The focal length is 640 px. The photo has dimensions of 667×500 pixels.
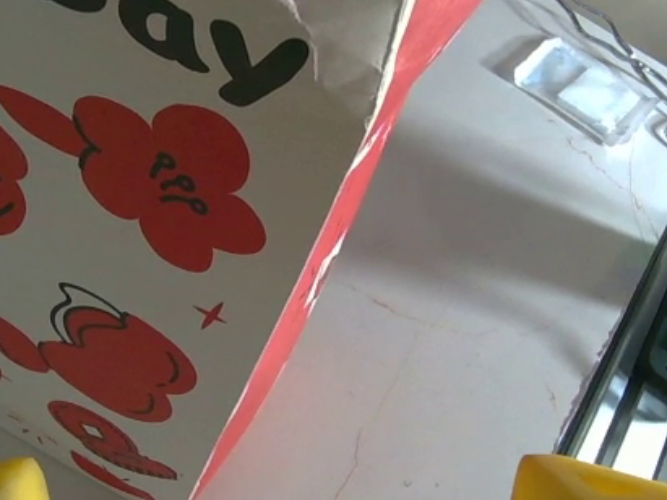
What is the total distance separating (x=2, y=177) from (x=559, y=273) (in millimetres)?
365

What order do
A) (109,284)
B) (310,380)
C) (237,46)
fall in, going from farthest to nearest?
(310,380)
(109,284)
(237,46)

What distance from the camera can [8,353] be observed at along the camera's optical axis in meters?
0.198

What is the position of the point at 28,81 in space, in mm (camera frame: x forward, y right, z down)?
(108, -54, -30)

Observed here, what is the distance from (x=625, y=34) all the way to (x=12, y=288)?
27.03 inches

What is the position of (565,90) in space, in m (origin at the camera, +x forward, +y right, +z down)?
(0.552, 0.192, -0.133)

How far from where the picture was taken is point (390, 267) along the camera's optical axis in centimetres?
38.6

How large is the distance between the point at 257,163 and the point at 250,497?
221mm

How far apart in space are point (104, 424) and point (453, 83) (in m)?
0.397

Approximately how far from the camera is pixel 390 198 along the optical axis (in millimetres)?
418

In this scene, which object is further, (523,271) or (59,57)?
(523,271)

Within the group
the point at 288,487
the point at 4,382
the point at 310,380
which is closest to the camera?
the point at 4,382

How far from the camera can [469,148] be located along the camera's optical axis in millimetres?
472

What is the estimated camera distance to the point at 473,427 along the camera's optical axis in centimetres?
34.1

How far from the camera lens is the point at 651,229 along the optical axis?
479 mm

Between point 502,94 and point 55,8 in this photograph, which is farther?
point 502,94

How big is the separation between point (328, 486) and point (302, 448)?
21 mm

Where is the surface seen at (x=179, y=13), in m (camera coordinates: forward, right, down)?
(0.089, -0.022, -0.034)

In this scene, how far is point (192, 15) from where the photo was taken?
0.088 metres

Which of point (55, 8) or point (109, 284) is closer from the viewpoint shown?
point (55, 8)

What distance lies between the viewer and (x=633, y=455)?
0.363 meters

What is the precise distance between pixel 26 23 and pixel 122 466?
0.608 ft

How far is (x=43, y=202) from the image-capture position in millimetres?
132
